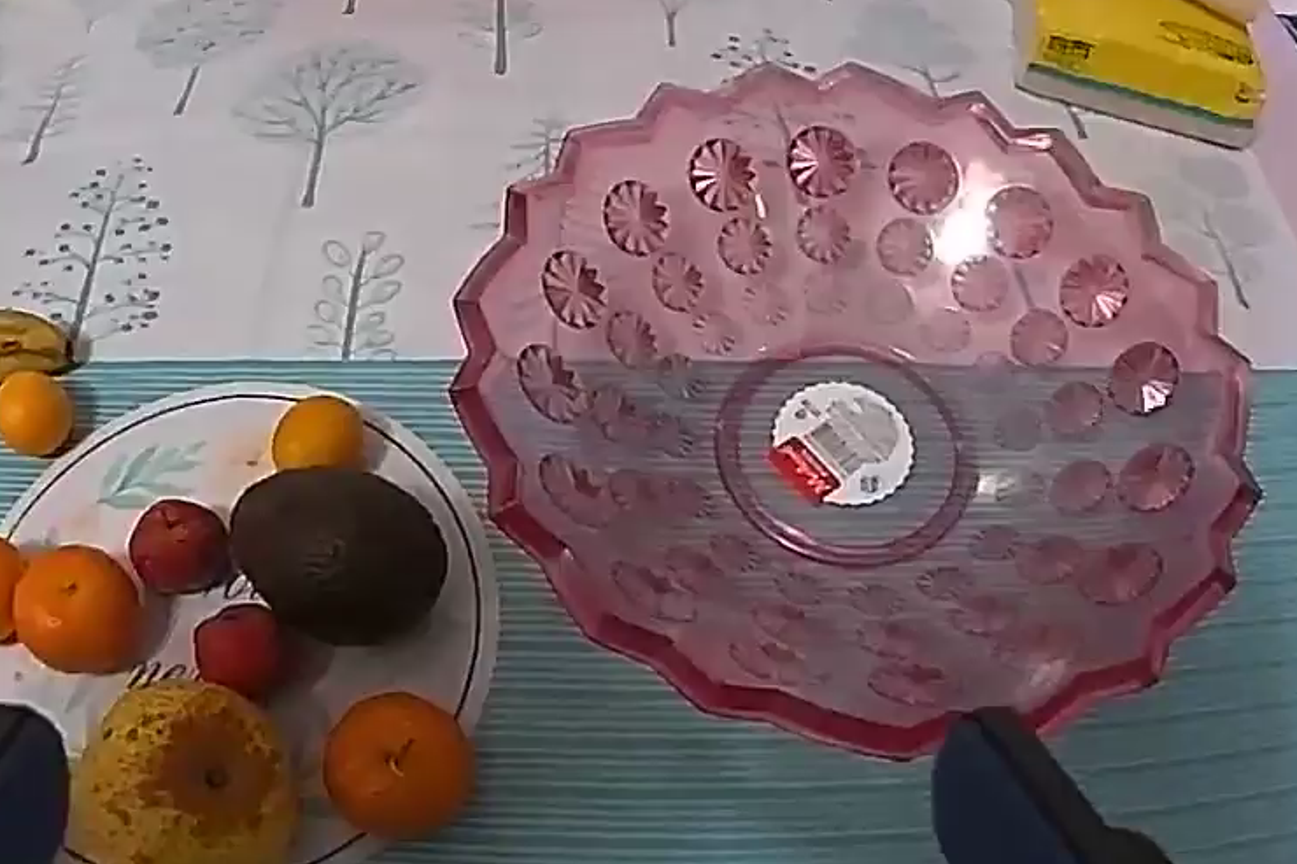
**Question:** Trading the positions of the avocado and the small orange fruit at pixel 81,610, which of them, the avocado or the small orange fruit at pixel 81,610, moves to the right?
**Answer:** the small orange fruit

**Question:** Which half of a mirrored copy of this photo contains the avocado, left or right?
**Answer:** right

